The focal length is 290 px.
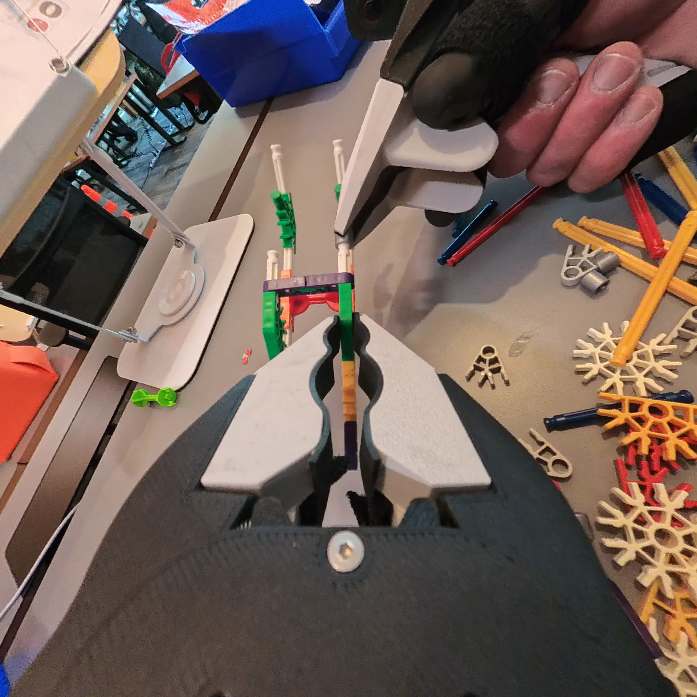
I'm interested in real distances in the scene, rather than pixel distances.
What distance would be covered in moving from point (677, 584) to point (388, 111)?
219mm

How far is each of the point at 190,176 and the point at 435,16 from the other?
0.526 metres

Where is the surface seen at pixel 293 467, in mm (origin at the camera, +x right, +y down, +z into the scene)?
(-13, 27, 67)

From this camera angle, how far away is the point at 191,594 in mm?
44

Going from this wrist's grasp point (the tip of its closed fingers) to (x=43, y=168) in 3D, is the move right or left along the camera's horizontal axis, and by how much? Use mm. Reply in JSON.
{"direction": "left", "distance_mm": 230}

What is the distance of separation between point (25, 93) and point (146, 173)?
5.122m

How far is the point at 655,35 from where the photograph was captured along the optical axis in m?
0.122

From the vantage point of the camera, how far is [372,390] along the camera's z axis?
0.106m

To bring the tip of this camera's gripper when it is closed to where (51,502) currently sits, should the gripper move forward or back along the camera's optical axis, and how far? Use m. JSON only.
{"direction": "forward", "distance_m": 0.191}

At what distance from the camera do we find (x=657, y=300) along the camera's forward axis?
0.449 ft

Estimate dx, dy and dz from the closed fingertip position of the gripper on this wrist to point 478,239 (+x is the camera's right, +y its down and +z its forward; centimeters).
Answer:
(8.7, -5.8, 4.6)

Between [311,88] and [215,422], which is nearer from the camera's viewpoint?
[215,422]

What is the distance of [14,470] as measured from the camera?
1.156m

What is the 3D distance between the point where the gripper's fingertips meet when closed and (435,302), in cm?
8.0

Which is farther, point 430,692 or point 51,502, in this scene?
point 51,502

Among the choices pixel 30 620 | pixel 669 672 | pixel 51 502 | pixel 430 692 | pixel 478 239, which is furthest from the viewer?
pixel 51 502

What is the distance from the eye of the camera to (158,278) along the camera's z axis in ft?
1.354

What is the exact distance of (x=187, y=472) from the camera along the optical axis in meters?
0.066

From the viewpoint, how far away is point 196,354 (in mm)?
304

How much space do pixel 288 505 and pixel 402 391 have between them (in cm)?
4.3

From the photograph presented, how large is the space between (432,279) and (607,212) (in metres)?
0.103

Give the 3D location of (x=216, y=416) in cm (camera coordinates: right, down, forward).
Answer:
(-3.6, 1.8, 8.0)

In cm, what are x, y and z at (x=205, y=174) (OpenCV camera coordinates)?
(-23.5, -28.5, 48.0)

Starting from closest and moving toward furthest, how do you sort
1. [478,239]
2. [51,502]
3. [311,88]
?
[478,239]
[51,502]
[311,88]

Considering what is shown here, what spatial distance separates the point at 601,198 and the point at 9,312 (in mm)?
2059

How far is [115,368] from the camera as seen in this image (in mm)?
385
